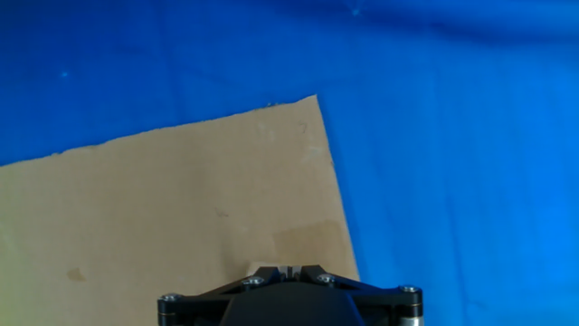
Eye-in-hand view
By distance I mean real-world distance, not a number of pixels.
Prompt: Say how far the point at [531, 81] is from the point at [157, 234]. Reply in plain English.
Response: The point at [531, 81] and the point at [157, 234] are 32.8 cm apart.

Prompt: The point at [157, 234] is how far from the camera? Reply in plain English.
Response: The estimated depth of the point at [157, 234] from the camera is 33.1 cm.

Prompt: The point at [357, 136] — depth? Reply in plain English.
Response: From the look of it, the point at [357, 136] is 33.4 cm from the camera.

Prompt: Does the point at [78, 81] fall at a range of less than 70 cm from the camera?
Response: Yep.

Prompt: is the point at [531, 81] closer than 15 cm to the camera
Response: Nope.

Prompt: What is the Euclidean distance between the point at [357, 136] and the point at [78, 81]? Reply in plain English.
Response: The 3D distance between the point at [357, 136] and the point at [78, 81] comes to 23.4 cm.

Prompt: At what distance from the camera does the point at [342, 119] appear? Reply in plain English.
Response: The distance from the camera to the point at [342, 119] is 33.5 cm.

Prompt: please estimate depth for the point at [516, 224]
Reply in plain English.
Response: The camera is separated from the point at [516, 224] by 33.2 cm.

